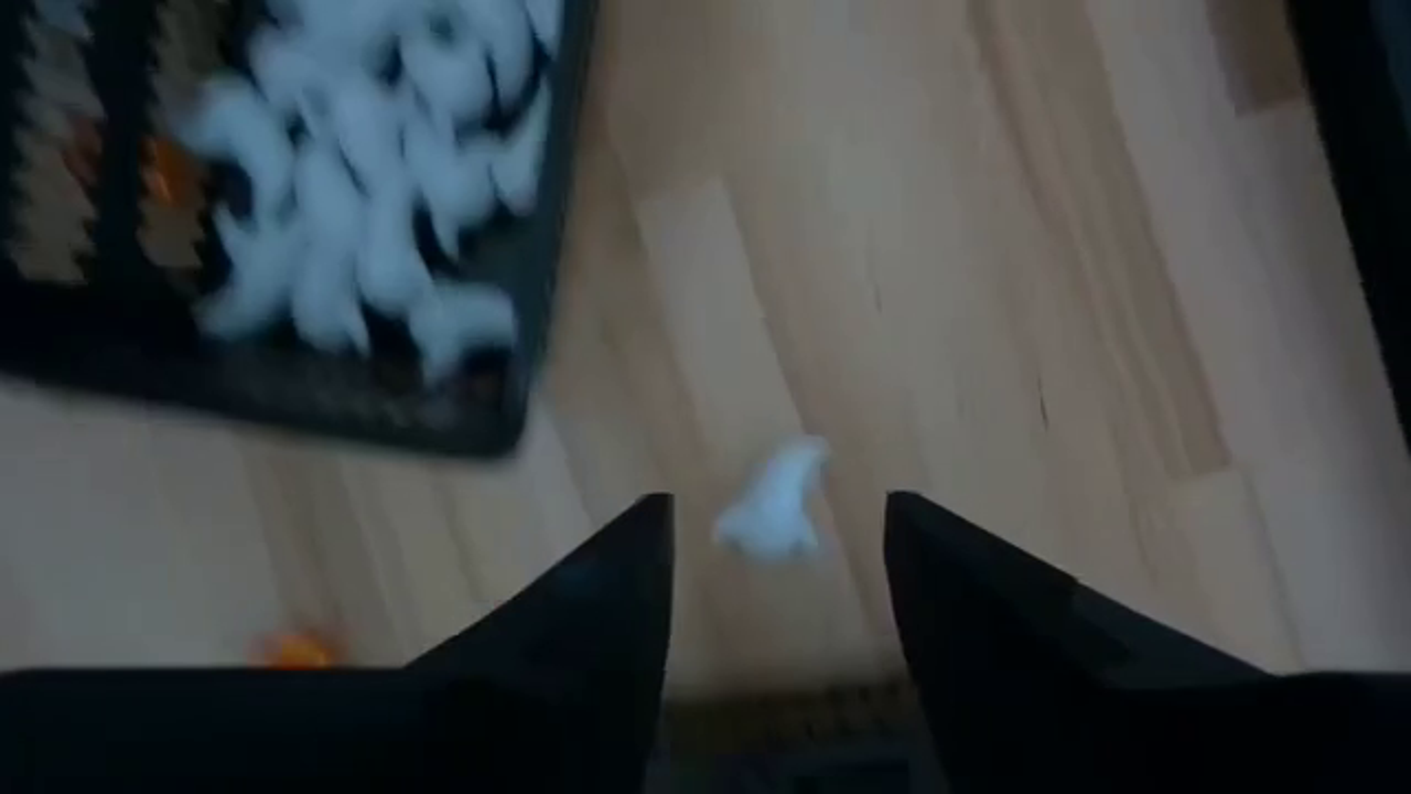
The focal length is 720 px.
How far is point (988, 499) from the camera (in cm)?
17.3
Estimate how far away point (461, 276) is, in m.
0.170
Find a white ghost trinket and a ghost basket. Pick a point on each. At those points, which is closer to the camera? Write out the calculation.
White ghost trinket: pixel (770, 506), depth ≈ 17.6 cm
Ghost basket: pixel (289, 387), depth ≈ 14.0 cm
Comparison: 14.0 < 17.6
Answer: ghost basket
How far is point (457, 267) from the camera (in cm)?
17.0
